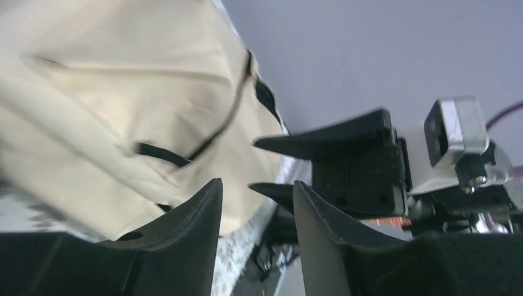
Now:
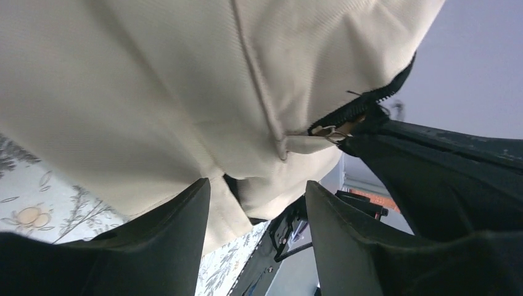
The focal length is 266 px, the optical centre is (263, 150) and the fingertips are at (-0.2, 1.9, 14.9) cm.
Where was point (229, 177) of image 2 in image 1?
[161, 205]
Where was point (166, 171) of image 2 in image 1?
[115, 205]
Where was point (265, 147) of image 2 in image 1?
[162, 182]
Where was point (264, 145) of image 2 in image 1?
[161, 182]
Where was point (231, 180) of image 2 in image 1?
[164, 206]
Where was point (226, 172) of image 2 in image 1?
[156, 202]
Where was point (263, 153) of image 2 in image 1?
[164, 185]
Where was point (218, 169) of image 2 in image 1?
[150, 201]
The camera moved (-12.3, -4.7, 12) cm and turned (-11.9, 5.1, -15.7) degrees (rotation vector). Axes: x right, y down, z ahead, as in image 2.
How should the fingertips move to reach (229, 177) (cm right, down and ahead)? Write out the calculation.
Match in image 1: (161, 205)
Lens distortion: small
Corrected for the turn = (161, 205) rotated by (11.9, -5.1, 15.7) degrees = (130, 117)
Disparity in x = 130 - 229 = -99 px
Pixels from centre = 130 - 263 = -133 px
Depth = (focal length × move right - pixels from centre × move ahead) / disparity = (266 × (-12.3) - (-133) × 12) / (-99) = (-3271.8 - (-1596)) / (-99) = -1675.8 / (-99) = 16.9 cm
Right of the camera = (x - centre x) × depth / focal length = (229 - 263) × 16.9 / 266 = -2.2 cm
Down from the camera = (y - centre y) × depth / focal length = (177 - 150) × 16.9 / 266 = 1.7 cm
From the fingertips = (right, down, depth) - fingertips = (-2.2, 1.7, 16.9) - (-0.2, 1.9, 14.9) = (-2.0, -0.2, 2.0) cm
Would the fingertips close on that exact spot? maybe
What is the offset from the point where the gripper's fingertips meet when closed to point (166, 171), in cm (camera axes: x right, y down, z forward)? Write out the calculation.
Match in image 1: (115, 205)
Lens distortion: small
Corrected for the turn = (115, 205) rotated by (11.9, -5.1, 15.7) degrees = (81, 104)
Disparity in x = 81 - 166 = -85 px
Pixels from centre = 81 - 263 = -182 px
Depth = (focal length × move right - pixels from centre × move ahead) / disparity = (266 × (-12.3) - (-182) × 12) / (-85) = (-3271.8 - (-2184)) / (-85) = -1087.8 / (-85) = 12.8 cm
Right of the camera = (x - centre x) × depth / focal length = (166 - 263) × 12.8 / 266 = -4.7 cm
Down from the camera = (y - centre y) × depth / focal length = (171 - 150) × 12.8 / 266 = 1.0 cm
From the fingertips = (right, down, depth) - fingertips = (-4.7, 1.0, 12.8) - (-0.2, 1.9, 14.9) = (-4.5, -0.9, -2.1) cm
Would the fingertips close on that exact spot? no
